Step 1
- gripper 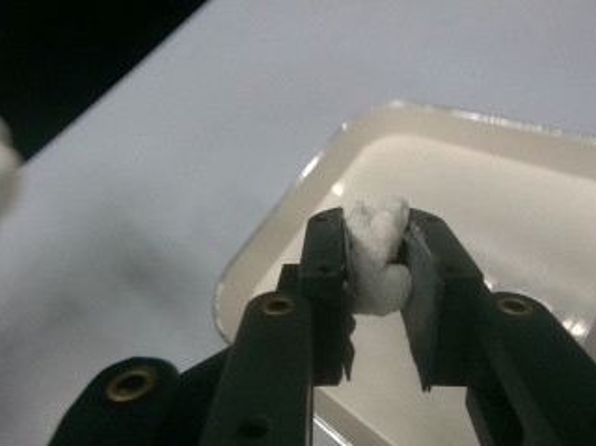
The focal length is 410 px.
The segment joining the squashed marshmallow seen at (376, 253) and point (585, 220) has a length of twelve centimetres.
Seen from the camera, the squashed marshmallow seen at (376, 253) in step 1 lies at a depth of nine centimetres.
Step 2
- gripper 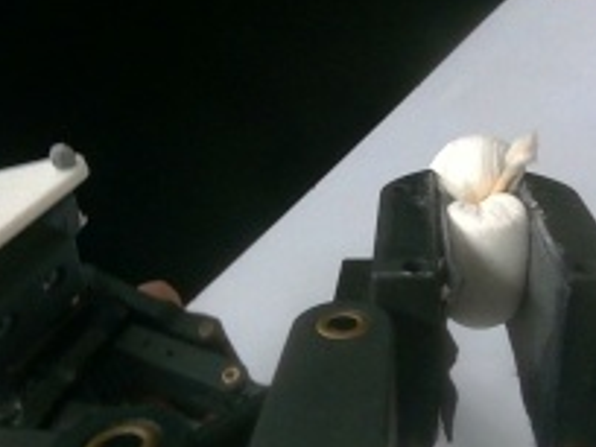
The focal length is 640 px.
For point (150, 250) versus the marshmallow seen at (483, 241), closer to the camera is the marshmallow seen at (483, 241).
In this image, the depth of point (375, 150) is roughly fifty centimetres.
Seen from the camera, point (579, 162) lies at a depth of thirty-three centimetres.
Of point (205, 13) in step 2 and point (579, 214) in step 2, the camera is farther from point (205, 13) in step 2.
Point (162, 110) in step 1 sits thirty-seven centimetres from the camera.
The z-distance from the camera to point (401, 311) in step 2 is eight centimetres.
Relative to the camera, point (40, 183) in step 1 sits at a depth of thirty-nine centimetres.
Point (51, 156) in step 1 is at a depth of forty-one centimetres.
